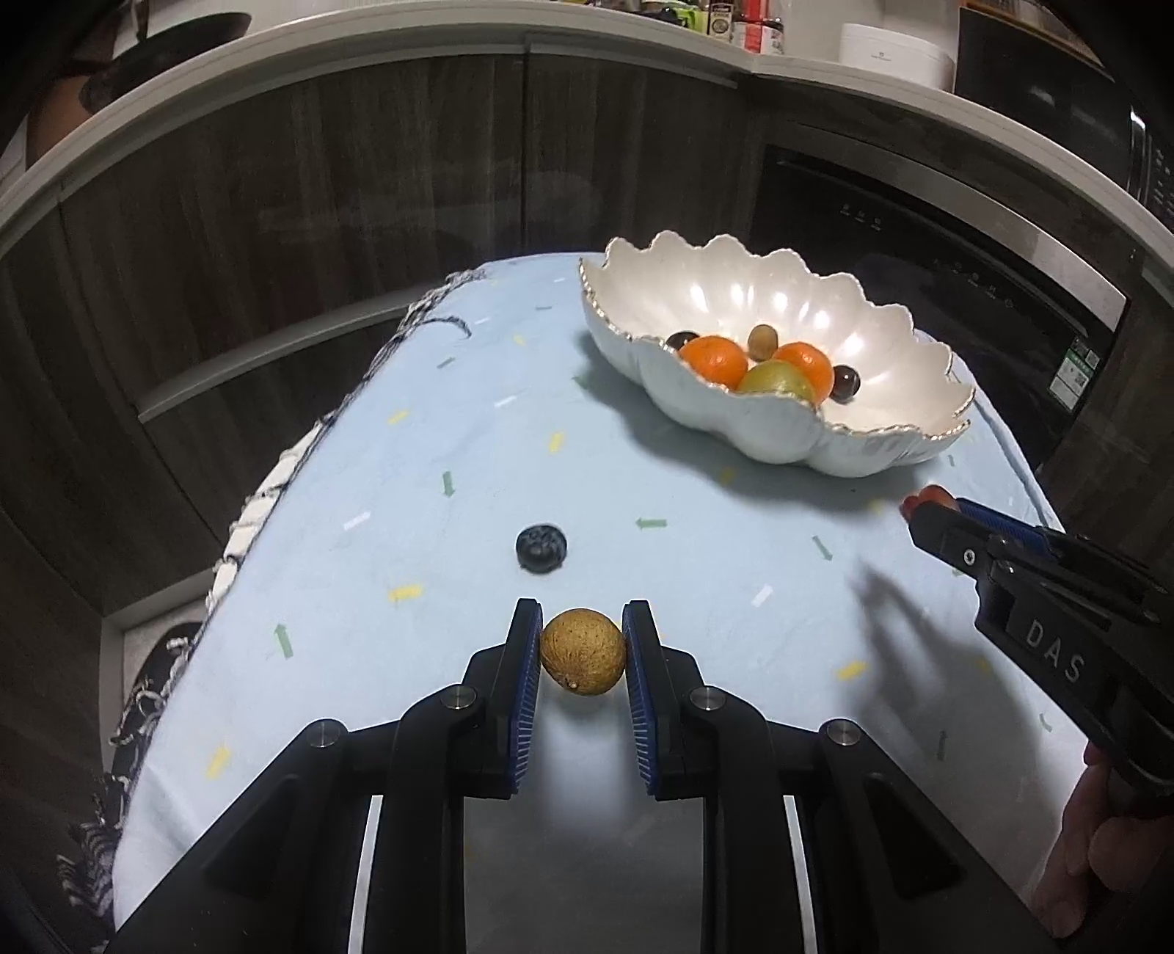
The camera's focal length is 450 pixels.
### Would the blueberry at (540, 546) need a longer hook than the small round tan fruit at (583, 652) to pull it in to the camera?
Yes.

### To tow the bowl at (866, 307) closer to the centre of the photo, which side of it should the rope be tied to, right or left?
Left.

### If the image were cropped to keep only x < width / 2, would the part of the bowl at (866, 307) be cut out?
Yes.

